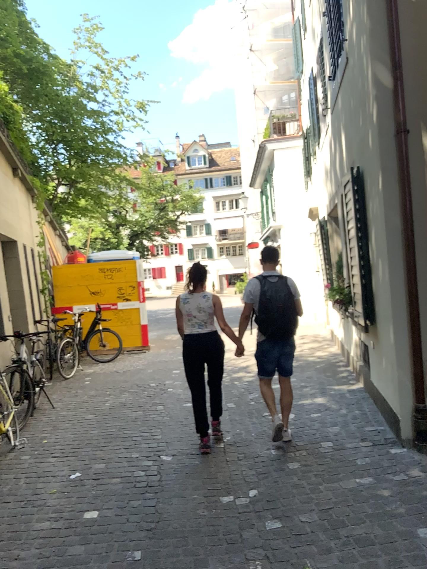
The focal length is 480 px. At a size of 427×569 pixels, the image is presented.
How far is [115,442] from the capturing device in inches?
179

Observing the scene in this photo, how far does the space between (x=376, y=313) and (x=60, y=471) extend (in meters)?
3.06

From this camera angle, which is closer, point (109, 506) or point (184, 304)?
point (109, 506)

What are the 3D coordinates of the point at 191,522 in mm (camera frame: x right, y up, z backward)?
(-144, -1489, -2967)

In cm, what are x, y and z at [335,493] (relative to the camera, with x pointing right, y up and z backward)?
(81, -140, -317)

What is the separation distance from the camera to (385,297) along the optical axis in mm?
4004

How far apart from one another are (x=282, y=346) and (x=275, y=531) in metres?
1.67

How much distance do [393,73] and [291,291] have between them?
6.15 feet

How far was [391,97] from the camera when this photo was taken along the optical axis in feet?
12.0

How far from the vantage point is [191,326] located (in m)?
4.32

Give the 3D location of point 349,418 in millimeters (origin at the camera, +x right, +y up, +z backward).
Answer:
(1312, -1315, -4648)

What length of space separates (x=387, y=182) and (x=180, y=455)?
9.32 feet

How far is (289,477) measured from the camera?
3500mm

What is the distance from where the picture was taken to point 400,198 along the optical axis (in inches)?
143

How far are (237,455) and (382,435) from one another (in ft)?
4.12

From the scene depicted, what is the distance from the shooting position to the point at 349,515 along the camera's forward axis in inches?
113

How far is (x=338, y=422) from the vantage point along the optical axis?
4.56 metres

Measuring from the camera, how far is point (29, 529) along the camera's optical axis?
2969mm

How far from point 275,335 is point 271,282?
1.52 feet
